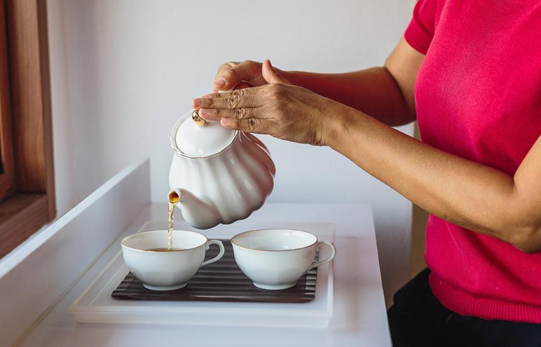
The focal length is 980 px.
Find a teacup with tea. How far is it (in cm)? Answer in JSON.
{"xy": [165, 257], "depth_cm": 111.5}
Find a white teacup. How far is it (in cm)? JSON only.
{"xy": [277, 255], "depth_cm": 111.9}
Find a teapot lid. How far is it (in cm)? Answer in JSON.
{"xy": [199, 136], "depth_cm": 114.0}
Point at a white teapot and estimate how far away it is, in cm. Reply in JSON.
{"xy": [217, 172], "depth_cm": 115.1}
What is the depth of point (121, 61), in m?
1.66
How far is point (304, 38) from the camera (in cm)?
162.8
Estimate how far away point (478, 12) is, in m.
1.20
